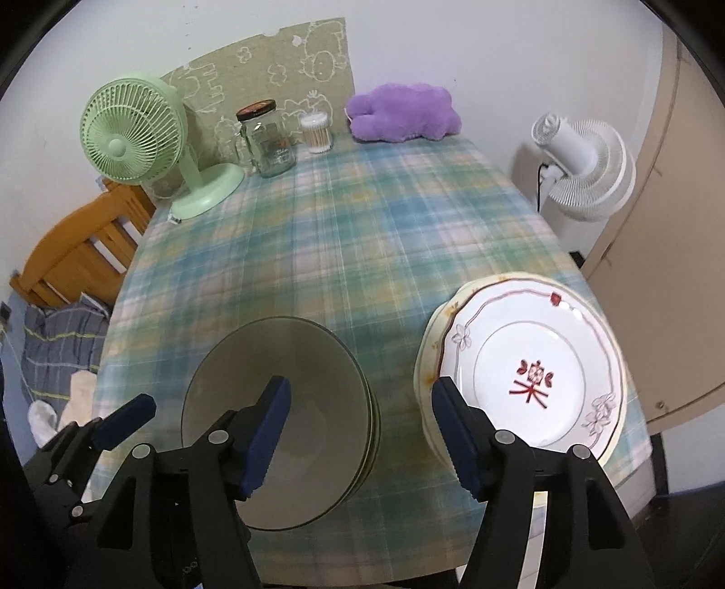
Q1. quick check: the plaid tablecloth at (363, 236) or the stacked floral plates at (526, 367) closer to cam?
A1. The stacked floral plates

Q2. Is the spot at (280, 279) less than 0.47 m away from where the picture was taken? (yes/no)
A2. Yes

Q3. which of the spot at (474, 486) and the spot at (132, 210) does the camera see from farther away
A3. The spot at (132, 210)

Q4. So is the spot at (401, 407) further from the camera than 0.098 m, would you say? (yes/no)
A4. Yes

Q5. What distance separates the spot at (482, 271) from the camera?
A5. 0.294 m

